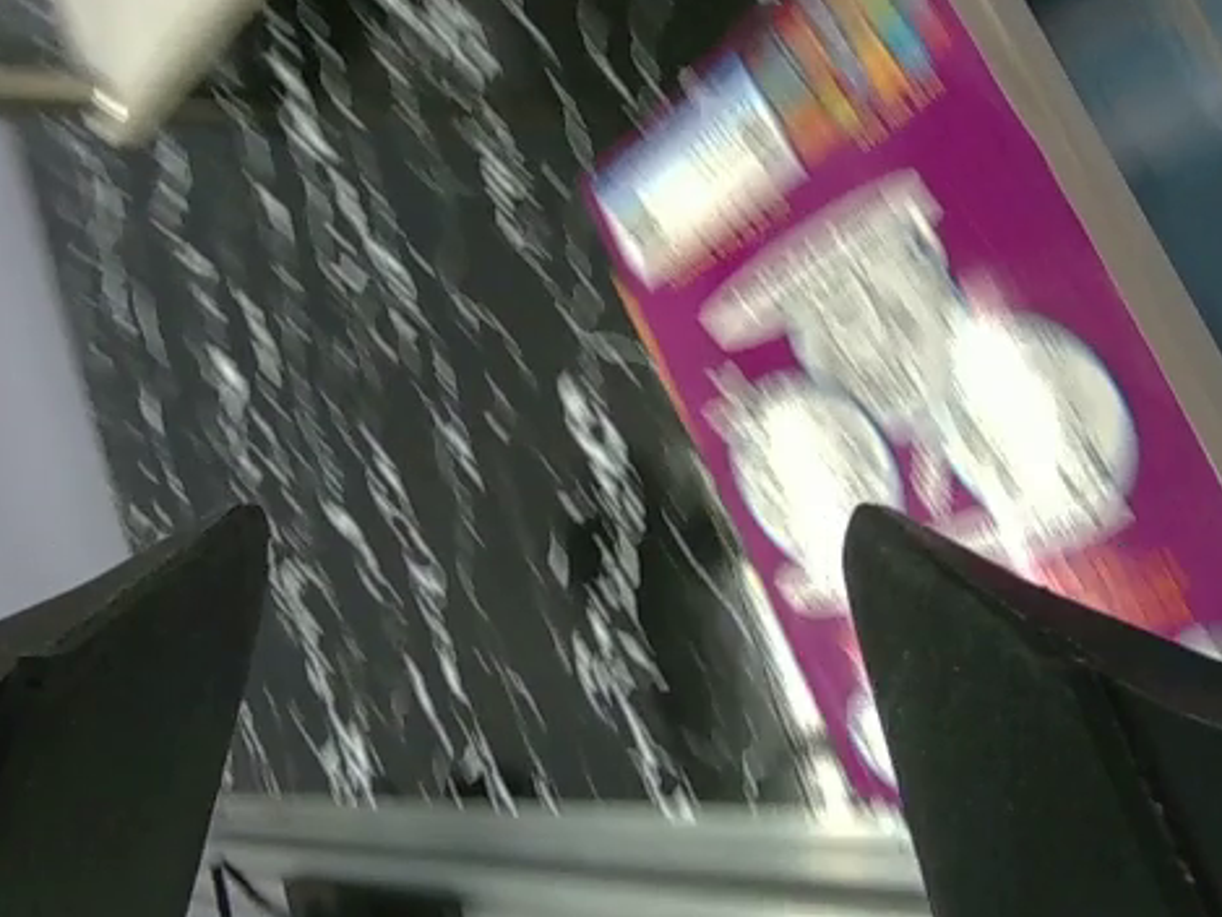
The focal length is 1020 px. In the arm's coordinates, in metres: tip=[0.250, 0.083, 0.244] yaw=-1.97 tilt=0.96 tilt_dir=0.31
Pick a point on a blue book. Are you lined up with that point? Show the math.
Blue book: at (1155, 40)
Where the gripper would land, going straight down: (937, 388)
Offset right in the image ≈ 0.034 m
Offset up in the image ≈ 0.079 m
Image right, in the arm's axes = (cos(yaw), sin(yaw)) = (cos(-1.97), sin(-1.97)) = (-0.389, -0.921)
Image up, in the arm's axes = (-sin(yaw), cos(yaw)) = (0.921, -0.389)
Move = offset right × image right + offset up × image up = 0.034 × (-0.389, -0.921) + 0.079 × (0.921, -0.389) = (0.060, -0.062) m
New position = tip + move = (0.250, 0.083) + (0.060, -0.062) = (0.310, 0.021) m
Distance to move = √(0.060² + (-0.062)²) = 0.086 m
Lined up (within 0.02 m)? 0.086 ≥ 0.02, so no
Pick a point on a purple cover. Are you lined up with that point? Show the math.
Purple cover: at (881, 316)
Where the gripper would land, going straight down: (937, 388)
Offset right in the image ≈ -0.016 m
Offset up in the image ≈ 0.016 m
Image right, in the arm's axes = (cos(yaw), sin(yaw)) = (cos(-1.97), sin(-1.97)) = (-0.389, -0.921)
Image up, in the arm's axes = (-sin(yaw), cos(yaw)) = (0.921, -0.389)
Move = offset right × image right + offset up × image up = -0.016 × (-0.389, -0.921) + 0.016 × (0.921, -0.389) = (0.021, 0.009) m
New position = tip + move = (0.250, 0.083) + (0.021, 0.009) = (0.271, 0.092) m
Distance to move = √(0.021² + 0.009²) = 0.023 m
Lined up (within 0.02 m)? 0.023 ≥ 0.02, so no
